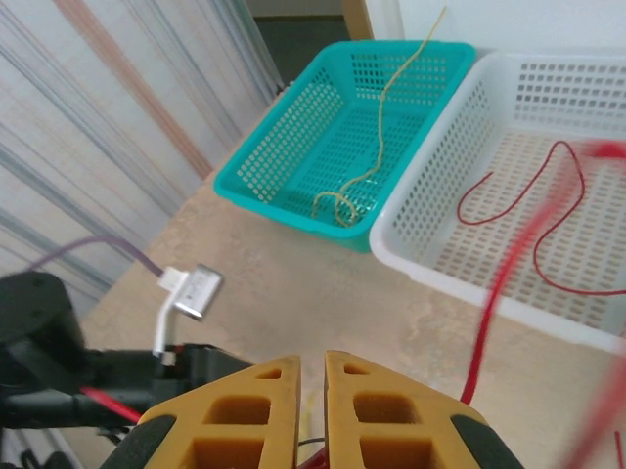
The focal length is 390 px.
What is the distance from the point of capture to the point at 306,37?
2.643 m

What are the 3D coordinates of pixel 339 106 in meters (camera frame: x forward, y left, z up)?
(0.703, -0.053, 0.229)

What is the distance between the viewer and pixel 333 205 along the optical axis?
58.7cm

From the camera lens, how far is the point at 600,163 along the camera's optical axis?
46.8cm

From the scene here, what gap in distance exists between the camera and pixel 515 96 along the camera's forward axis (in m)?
0.521

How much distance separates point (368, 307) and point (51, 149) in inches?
21.18

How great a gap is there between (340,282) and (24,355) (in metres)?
0.354

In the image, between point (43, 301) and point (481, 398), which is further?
point (481, 398)

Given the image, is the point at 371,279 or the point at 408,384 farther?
the point at 371,279

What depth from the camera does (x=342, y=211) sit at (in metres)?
0.572

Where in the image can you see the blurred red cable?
[491, 307]

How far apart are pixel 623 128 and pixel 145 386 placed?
587 mm

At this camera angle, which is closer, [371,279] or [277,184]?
[371,279]

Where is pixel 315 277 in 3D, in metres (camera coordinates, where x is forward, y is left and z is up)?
(0.529, -0.007, -0.063)

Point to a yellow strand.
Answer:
(380, 129)

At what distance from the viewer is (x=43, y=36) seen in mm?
546

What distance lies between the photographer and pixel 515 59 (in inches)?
19.38

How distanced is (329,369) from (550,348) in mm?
391

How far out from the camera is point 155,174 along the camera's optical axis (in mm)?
740
